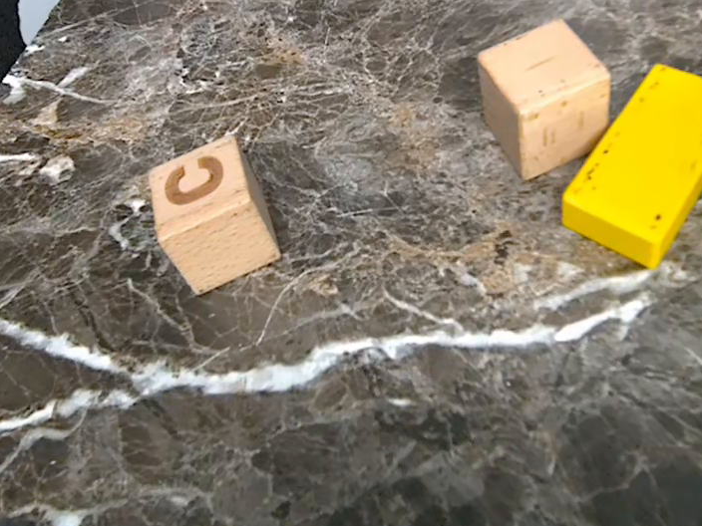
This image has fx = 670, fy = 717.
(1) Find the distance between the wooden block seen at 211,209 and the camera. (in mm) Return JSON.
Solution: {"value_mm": 194}
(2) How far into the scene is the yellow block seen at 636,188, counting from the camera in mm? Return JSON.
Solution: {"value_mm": 184}
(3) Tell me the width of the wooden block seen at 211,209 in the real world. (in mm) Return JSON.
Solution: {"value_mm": 32}
